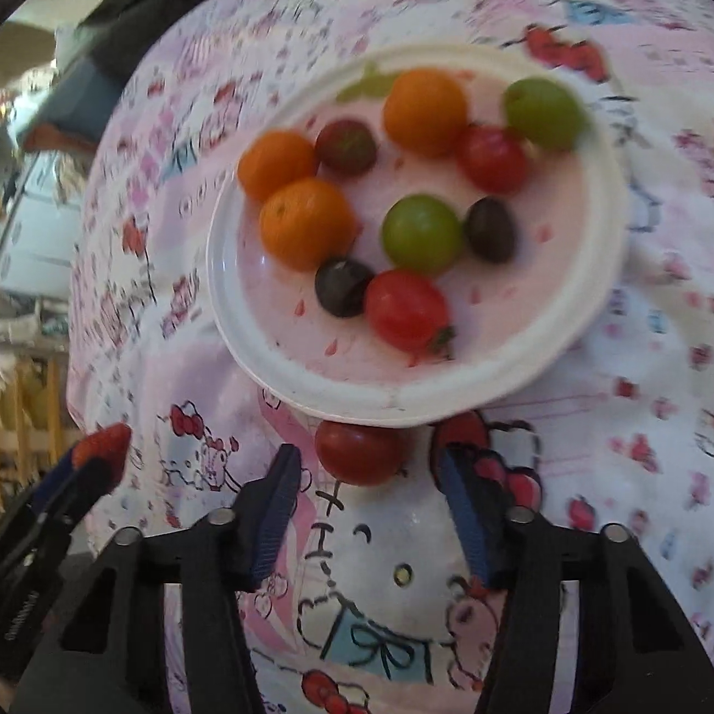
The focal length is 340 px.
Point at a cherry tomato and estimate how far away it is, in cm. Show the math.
Position in the image: (360, 452)
Edge pixels: (315, 450), (407, 460)
Span in pixels = √((407 − 315)² + (460 − 450)²) = 93 px
Physical span ≈ 3.5 cm
Depth = focal length × physical span ÷ span in pixels = 340 × 3.5 ÷ 93 = 12.8 cm
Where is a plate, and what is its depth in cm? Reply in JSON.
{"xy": [513, 321], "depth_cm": 11.0}
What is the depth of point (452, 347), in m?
0.121
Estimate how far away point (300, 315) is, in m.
0.158
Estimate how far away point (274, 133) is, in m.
0.136
